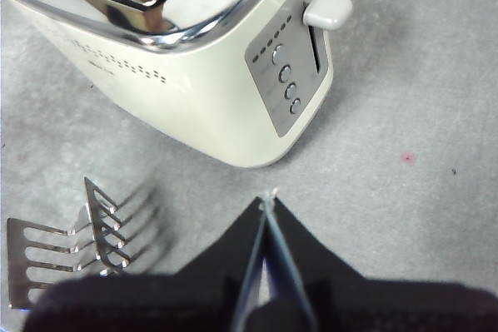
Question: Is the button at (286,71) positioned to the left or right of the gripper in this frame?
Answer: right

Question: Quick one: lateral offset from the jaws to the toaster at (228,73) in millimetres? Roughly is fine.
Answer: left: 27 mm

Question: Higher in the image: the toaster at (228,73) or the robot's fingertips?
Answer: the toaster at (228,73)

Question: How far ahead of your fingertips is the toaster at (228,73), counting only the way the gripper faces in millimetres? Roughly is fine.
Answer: 114 mm

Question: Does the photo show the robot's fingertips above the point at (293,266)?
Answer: yes

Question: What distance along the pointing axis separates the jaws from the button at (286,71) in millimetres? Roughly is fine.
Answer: 155 mm

